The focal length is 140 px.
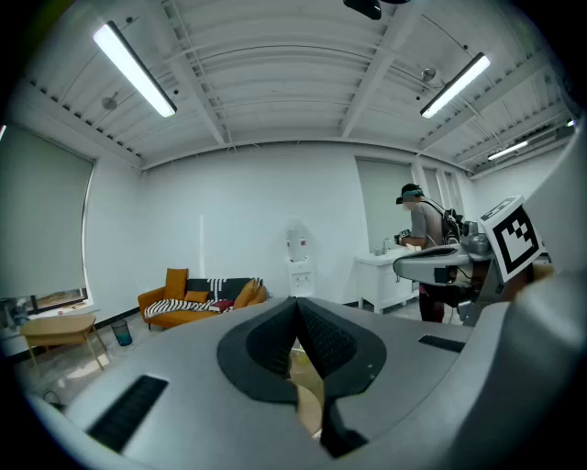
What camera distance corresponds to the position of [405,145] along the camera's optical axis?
6.922ft

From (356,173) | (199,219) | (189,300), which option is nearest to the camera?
(189,300)

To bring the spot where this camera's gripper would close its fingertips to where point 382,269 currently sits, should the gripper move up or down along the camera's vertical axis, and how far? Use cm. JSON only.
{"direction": "down", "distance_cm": 40.5}

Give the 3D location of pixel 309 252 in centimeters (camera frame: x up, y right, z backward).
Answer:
(-29.7, 21.0, -200.6)

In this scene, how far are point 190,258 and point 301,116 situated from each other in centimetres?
278.5

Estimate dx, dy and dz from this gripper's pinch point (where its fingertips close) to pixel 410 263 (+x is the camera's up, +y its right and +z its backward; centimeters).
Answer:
(1.0, 15.2, -4.8)

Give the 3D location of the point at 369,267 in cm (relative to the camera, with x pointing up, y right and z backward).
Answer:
(-47.3, 99.7, -171.5)

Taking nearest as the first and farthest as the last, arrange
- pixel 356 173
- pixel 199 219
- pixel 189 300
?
pixel 189 300, pixel 199 219, pixel 356 173

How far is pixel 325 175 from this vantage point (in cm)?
211.6

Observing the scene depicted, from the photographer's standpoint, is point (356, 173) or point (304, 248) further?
point (356, 173)

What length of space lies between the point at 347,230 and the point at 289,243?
94.0cm

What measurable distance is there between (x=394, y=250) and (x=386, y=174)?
1496 millimetres

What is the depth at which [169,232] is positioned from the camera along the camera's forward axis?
187.5 cm

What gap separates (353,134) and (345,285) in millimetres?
2532

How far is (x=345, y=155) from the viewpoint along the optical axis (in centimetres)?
217.9

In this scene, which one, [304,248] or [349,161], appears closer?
[304,248]

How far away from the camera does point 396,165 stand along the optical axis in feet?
7.955

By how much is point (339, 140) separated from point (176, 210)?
9.920ft

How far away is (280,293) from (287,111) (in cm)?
265.2

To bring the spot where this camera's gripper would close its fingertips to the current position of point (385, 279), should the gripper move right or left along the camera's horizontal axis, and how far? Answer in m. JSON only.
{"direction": "right", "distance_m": 1.139}

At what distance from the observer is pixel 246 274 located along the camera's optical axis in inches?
75.82

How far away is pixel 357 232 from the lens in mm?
2082

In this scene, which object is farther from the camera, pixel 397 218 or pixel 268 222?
pixel 397 218

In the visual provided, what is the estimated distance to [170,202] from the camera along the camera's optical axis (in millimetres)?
1909

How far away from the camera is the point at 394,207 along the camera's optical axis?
2.301m

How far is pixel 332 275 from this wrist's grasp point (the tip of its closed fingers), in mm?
2061

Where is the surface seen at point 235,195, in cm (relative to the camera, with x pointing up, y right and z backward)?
(57.9, -92.1, -199.9)
